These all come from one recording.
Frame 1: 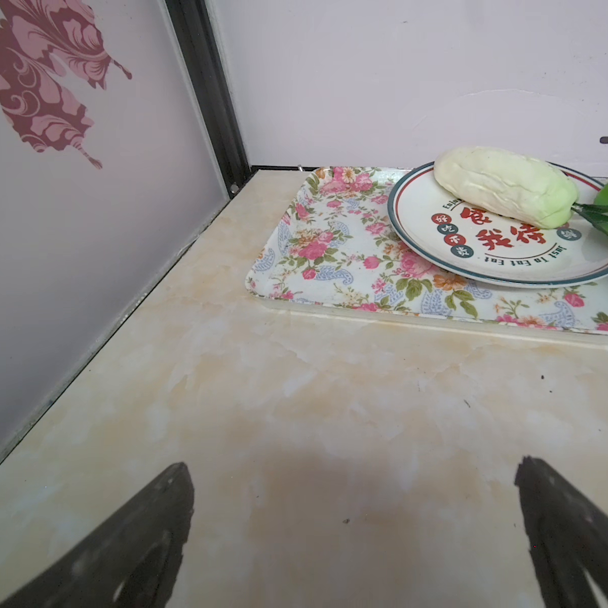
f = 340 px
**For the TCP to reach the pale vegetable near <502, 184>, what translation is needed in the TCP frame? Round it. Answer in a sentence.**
I can touch the pale vegetable near <502, 184> with my fingertips by moving 13 centimetres to the right, 3 centimetres up and 23 centimetres forward.

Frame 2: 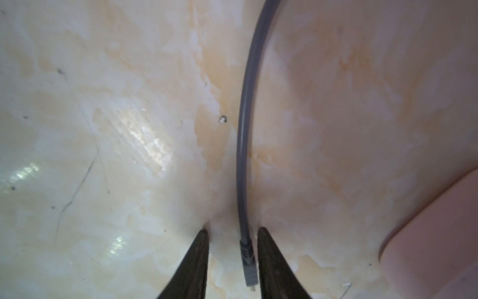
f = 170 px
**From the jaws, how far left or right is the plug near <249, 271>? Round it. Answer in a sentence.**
The left/right displacement of the plug near <249, 271> relative to the tool tip is 1 centimetre to the right.

